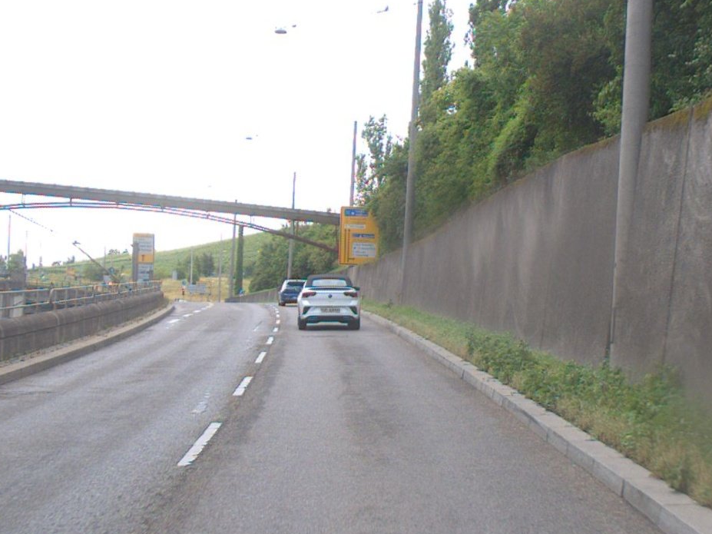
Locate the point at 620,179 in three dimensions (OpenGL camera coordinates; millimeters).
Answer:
(3596, 1133, -16685)

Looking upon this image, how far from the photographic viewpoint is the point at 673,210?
13.9 meters

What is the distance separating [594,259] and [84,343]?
11.8m

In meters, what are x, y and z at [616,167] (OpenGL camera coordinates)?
(3.63, 1.33, -17.16)

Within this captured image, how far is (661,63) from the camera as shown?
62.4 feet

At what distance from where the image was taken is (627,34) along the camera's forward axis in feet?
63.9

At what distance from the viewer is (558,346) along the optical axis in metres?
19.5

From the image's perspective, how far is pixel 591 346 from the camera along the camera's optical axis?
1732cm

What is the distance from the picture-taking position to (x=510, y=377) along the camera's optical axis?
53.7ft

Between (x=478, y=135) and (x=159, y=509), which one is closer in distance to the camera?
(x=159, y=509)

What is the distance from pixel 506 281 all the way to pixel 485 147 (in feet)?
49.8

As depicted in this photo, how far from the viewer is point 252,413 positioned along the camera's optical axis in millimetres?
14173

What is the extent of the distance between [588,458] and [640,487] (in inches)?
66.6

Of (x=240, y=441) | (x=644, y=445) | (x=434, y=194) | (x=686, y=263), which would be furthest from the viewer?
(x=434, y=194)

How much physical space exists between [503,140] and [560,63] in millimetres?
10452

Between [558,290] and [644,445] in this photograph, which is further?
[558,290]

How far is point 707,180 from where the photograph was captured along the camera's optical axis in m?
12.8

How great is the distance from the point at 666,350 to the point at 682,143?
7.49ft

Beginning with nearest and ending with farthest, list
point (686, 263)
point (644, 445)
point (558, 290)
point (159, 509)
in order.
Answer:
point (159, 509) → point (644, 445) → point (686, 263) → point (558, 290)

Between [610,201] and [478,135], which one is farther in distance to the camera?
[478,135]

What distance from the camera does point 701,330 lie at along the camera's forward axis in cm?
1226

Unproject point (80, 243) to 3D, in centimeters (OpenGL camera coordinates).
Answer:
(-975, 80, -4443)

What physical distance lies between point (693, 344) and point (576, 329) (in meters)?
5.85
